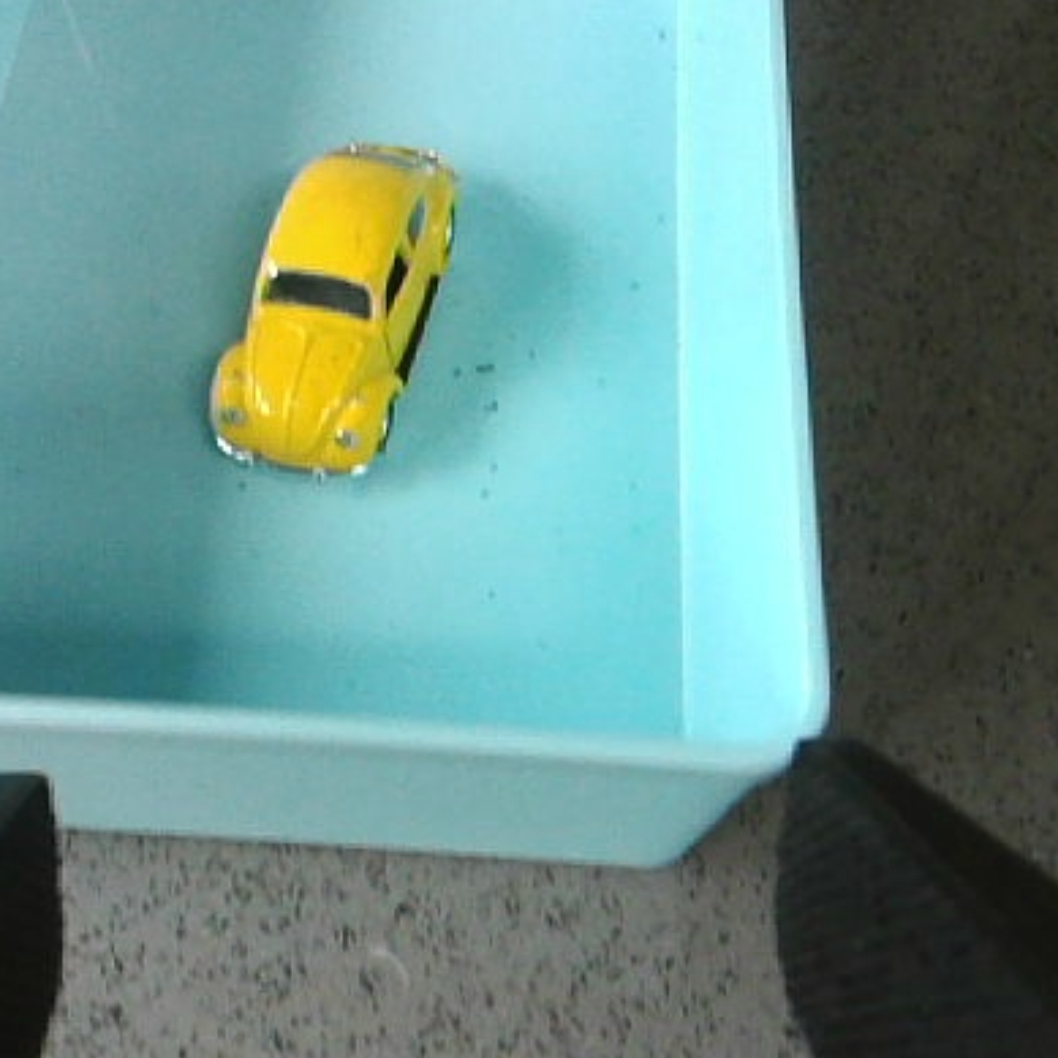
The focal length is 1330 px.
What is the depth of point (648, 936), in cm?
29.9
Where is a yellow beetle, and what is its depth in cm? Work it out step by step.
Position in the image: (354, 262)
Edges: (278, 463), (397, 147)
Size in the image = √((397 − 278)² + (463 − 147)²) = 338 px
Real size ≈ 9.5 cm
Distance = focal length × real size / size in the image = 1330 × 9.5 / 338 = 37.4 cm
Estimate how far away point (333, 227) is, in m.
0.344
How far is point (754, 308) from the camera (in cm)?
29.0
